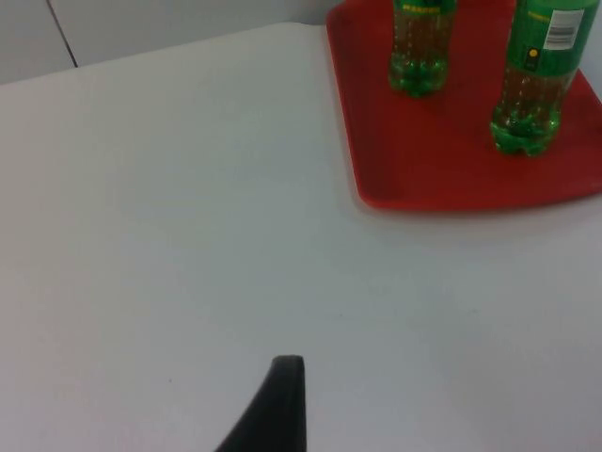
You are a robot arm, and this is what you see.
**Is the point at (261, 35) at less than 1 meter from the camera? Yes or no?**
yes

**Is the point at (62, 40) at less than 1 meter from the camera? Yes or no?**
yes

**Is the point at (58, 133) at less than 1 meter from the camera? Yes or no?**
yes

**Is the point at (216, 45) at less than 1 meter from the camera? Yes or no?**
yes

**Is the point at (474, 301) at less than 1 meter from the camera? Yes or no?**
yes

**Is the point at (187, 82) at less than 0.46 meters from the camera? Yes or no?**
no

